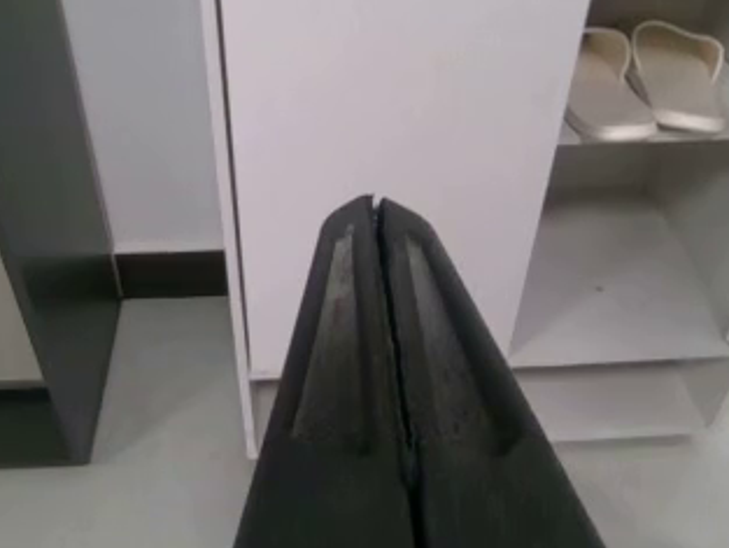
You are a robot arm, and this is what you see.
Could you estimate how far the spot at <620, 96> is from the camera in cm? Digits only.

65.8

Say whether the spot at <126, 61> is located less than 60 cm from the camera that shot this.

no

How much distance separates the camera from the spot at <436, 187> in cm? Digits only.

57.6

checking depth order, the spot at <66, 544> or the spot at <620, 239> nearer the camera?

spot at <66, 544>

